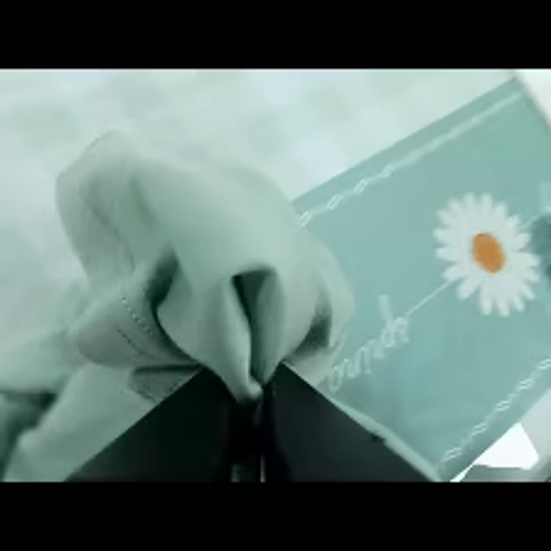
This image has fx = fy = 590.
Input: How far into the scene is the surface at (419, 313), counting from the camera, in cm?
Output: 51.1 centimeters
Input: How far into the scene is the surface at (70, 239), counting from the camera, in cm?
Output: 40.7 centimeters
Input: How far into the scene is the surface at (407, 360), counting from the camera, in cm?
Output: 49.3 centimeters
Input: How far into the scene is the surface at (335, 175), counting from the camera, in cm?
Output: 51.6 centimeters
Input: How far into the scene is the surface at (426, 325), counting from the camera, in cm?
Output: 51.0 centimeters
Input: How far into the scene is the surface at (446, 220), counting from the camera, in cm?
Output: 55.2 centimeters
